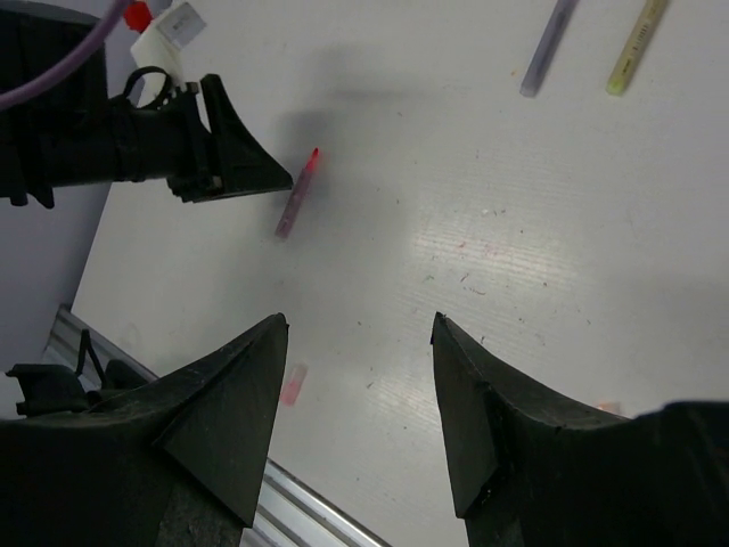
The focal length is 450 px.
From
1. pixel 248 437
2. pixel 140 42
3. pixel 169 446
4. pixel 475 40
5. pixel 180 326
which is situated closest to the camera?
pixel 169 446

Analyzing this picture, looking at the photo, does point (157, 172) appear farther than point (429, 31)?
No

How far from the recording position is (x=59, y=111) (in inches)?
11.91

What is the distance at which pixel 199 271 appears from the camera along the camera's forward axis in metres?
0.55

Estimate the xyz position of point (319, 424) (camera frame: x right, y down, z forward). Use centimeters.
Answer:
(-5.0, 14.2, 41.4)

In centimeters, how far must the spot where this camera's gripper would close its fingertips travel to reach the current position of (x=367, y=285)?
26.4

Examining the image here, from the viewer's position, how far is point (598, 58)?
34.0 centimetres

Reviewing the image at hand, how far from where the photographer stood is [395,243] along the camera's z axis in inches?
15.96

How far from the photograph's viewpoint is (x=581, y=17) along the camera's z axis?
1.155 feet

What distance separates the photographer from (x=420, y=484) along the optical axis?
0.35m

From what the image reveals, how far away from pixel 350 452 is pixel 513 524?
347 millimetres

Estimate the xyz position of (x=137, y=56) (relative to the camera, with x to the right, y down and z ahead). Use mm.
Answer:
(-199, -181, 373)

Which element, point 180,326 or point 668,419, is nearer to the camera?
point 668,419

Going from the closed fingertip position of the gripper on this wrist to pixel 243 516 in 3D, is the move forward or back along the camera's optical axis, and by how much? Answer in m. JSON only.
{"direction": "back", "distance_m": 0.047}

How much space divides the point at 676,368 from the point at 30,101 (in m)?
0.45

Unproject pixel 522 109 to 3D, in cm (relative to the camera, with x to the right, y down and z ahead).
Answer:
(12.2, -13.2, 36.4)

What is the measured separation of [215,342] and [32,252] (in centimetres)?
38.5

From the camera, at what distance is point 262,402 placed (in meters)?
0.12

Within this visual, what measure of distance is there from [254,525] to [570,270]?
1.224ft

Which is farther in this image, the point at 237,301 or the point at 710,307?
the point at 237,301

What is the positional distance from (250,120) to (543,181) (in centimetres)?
36.6

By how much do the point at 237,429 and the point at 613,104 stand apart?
1.140ft

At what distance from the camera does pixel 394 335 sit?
0.39 meters

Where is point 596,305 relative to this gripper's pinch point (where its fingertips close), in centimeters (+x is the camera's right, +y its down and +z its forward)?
(16.1, 0.6, 16.1)

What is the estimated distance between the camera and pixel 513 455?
6.3 cm

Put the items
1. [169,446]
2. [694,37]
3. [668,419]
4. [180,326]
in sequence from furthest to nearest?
1. [180,326]
2. [694,37]
3. [169,446]
4. [668,419]

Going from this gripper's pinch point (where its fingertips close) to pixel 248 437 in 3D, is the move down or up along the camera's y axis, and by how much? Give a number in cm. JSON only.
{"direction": "down", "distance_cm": 2.1}
